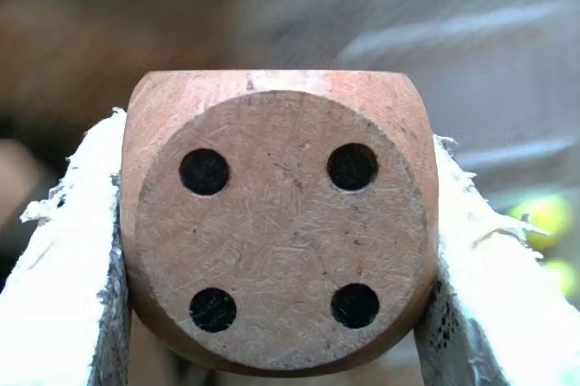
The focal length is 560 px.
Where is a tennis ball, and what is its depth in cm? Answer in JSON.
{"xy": [546, 209], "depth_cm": 71.8}
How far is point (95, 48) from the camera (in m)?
0.725
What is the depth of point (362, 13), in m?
0.697
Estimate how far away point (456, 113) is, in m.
0.702
